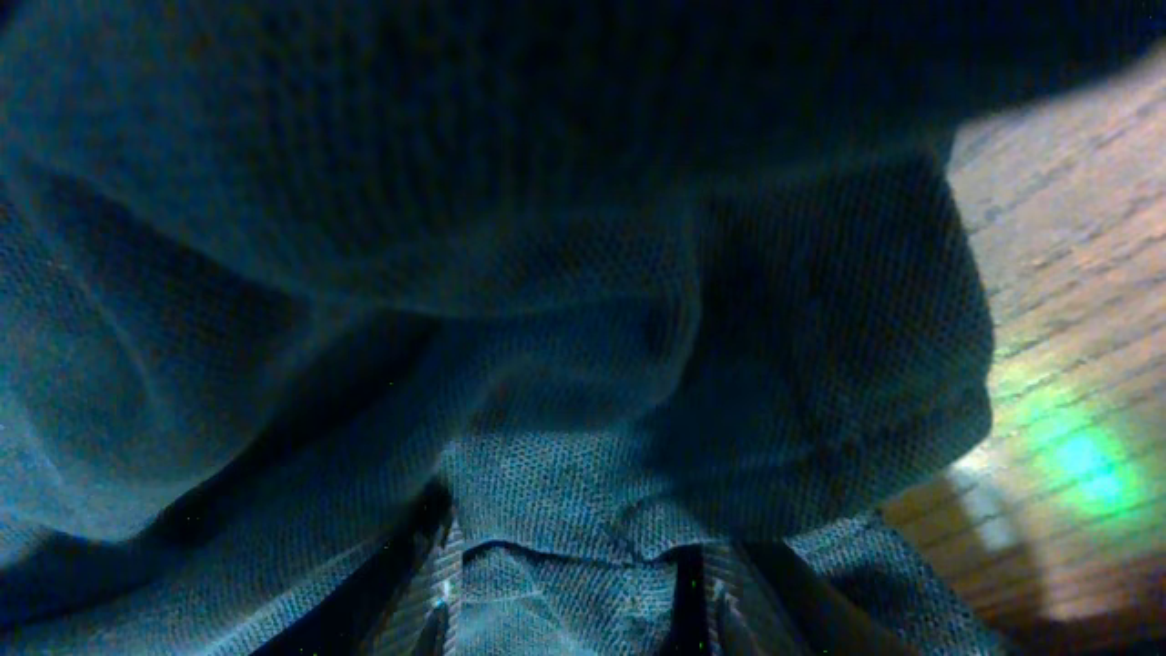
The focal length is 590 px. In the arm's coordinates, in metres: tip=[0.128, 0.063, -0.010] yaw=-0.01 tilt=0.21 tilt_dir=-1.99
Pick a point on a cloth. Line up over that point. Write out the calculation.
Cloth: pixel (520, 248)
Where the gripper would land: (576, 542)
Offset right in the picture ≈ -0.006 m
Offset up in the picture ≈ 0.053 m
Picture right, in the arm's axes = (cos(yaw), sin(yaw)) = (cos(-0.01), sin(-0.01)) = (1.000, -0.010)
Picture up, in the arm's axes = (-sin(yaw), cos(yaw)) = (0.010, 1.000)
Move = offset right · picture right + offset up · picture up = -0.006 · (1.000, -0.010) + 0.053 · (0.010, 1.000) = (-0.005, 0.053) m
Target = tip + move = (0.128, 0.063) + (-0.005, 0.053) = (0.123, 0.116) m
Distance to move = √((-0.005)² + 0.053²) = 0.053 m
Lined up before moving (within 0.02 m)? 0.053 ≥ 0.02, so no
